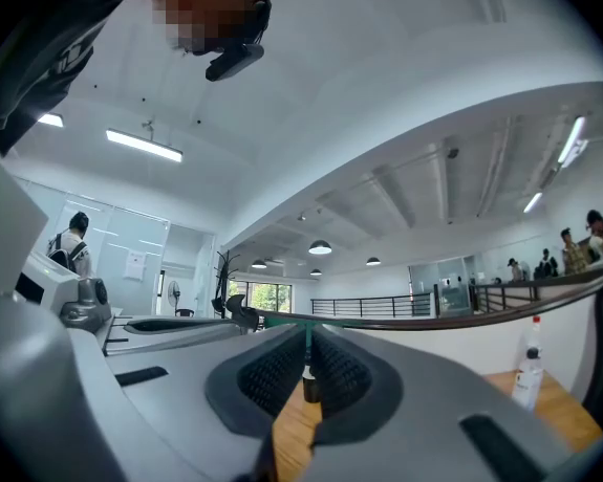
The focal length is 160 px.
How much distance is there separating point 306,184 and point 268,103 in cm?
167.1

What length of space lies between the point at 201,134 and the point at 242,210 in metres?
1.571

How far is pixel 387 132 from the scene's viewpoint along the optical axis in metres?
0.938

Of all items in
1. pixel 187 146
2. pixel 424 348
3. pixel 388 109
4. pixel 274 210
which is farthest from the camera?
pixel 187 146

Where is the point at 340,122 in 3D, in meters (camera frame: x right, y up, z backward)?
(0.372, 1.177, -1.349)

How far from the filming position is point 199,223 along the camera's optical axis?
3086 mm

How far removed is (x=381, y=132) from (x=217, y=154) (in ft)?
9.522

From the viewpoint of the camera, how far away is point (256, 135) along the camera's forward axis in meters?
2.462

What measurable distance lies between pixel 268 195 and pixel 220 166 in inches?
70.48

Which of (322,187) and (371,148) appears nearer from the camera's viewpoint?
(371,148)

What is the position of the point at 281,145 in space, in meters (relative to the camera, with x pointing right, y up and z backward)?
(-0.304, 1.442, -2.203)

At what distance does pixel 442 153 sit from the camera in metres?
2.096

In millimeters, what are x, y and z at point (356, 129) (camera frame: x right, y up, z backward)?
(458, 962, -1174)

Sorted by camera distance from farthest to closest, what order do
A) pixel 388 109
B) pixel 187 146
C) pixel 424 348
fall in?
pixel 187 146, pixel 388 109, pixel 424 348

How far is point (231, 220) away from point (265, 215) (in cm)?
154.5

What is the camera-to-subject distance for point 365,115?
113.0cm

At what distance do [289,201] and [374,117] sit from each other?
113.3 centimetres

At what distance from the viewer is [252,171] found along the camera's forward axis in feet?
9.333

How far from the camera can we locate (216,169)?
3021mm

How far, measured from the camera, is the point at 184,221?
292.1 centimetres

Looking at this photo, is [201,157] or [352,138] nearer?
[352,138]

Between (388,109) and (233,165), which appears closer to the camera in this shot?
(388,109)

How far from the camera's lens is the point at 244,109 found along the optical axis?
2.000 meters
